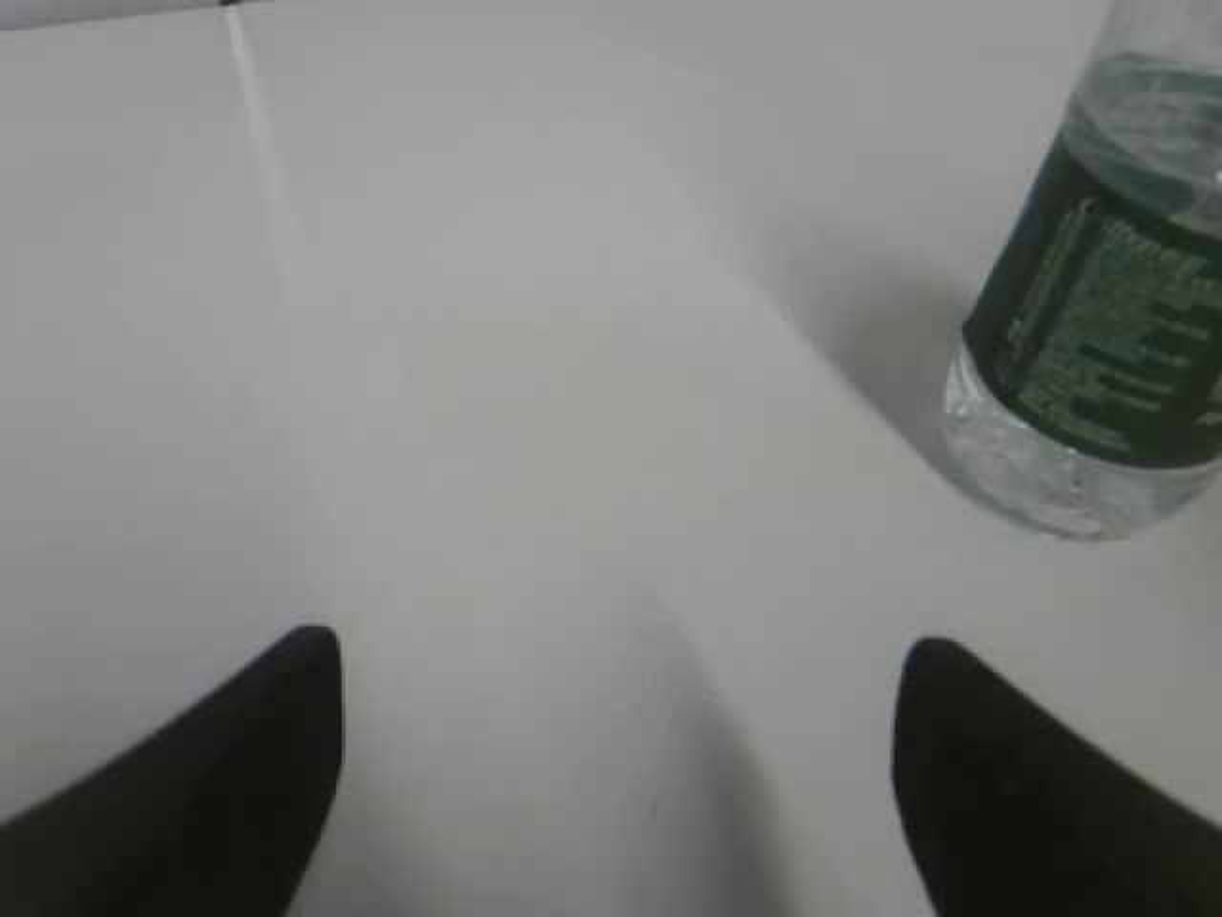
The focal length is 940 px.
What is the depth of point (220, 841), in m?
0.086
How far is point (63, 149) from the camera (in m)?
0.298
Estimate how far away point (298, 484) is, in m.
0.206
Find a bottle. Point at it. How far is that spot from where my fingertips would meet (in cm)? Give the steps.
Where the fingertips would meet: at (628, 674), depth ≈ 12.0 cm
Bottle: at (1108, 325), depth ≈ 17.5 cm
Forward = object depth - fingertip depth = 17.5 - 12.0 = 5.5 cm
Right of the fingertips ≈ 8.9 cm
Down from the fingertips ≈ -5.0 cm
Straight-line distance = √(forward² + right² + down²) = √(5.5² + 8.9² + (-5.0)²) = 11.6 cm
